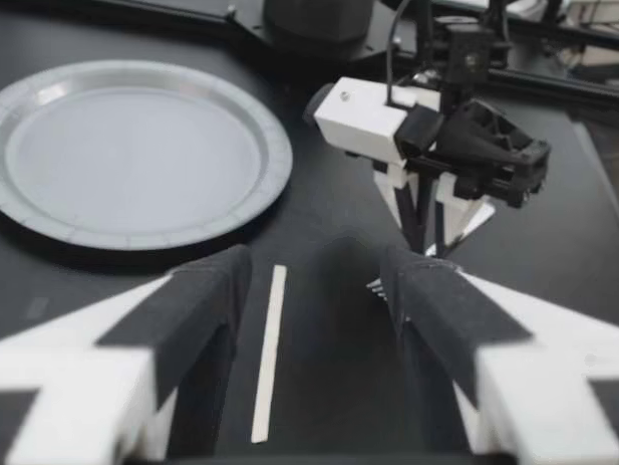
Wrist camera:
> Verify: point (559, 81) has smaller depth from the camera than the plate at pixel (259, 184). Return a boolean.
False
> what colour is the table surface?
it's black or very dark grey.
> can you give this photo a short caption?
robot grippers over a dark tabletop
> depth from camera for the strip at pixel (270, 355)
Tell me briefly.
Roughly 0.424 meters from the viewpoint.
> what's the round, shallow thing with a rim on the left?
a plate
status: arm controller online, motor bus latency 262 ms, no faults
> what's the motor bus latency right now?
262 ms
